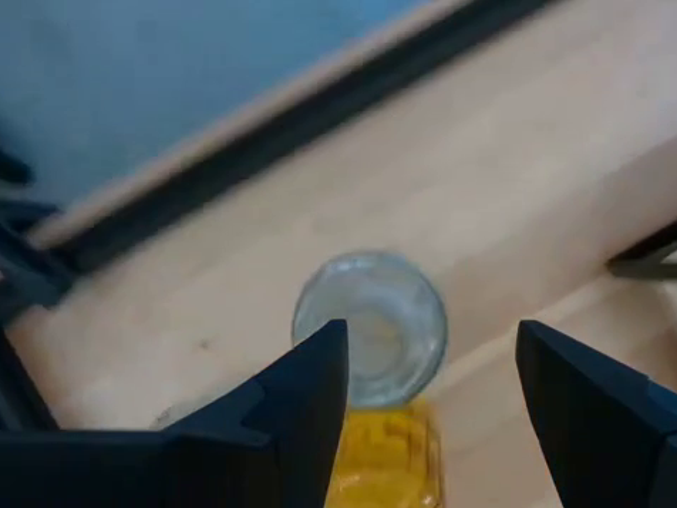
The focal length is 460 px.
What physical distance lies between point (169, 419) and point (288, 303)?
0.092 m

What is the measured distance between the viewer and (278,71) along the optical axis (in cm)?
25.9

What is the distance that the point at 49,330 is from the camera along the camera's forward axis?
0.273 metres

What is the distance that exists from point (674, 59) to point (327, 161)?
0.201m

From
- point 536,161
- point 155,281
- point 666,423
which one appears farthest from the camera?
point 155,281

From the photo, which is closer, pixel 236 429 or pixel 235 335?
pixel 236 429

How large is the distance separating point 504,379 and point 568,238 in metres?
0.085

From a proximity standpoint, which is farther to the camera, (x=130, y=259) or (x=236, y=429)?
(x=130, y=259)

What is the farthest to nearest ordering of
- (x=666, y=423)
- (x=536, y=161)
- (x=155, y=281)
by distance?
(x=155, y=281) > (x=536, y=161) > (x=666, y=423)

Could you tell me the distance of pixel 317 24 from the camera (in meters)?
0.257

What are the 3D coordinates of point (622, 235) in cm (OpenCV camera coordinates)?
(15.7, -1.0, 23.8)

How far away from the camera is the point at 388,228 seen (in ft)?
0.830

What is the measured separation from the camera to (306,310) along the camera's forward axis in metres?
0.252

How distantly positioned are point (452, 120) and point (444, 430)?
0.171 metres

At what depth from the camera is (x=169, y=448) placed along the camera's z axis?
37mm

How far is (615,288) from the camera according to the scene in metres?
0.238

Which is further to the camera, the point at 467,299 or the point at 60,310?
the point at 60,310

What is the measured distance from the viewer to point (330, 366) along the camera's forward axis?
3.27 inches

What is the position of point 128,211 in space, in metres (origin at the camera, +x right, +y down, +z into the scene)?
(-0.111, -0.023, 0.259)

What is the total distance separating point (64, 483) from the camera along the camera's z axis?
0.127 feet

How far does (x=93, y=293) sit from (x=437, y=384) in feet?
0.650

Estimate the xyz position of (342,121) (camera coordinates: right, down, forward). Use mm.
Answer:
(3, -72, 254)

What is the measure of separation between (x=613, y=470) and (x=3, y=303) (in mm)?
287
